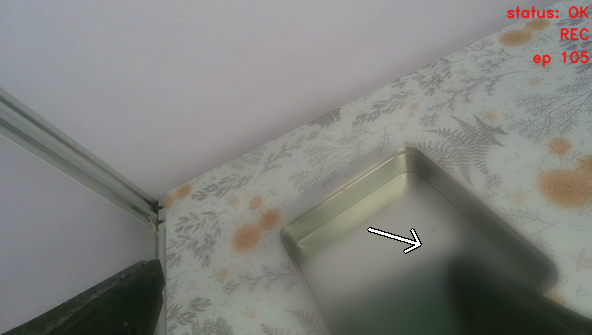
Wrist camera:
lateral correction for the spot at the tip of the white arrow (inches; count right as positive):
+5.0
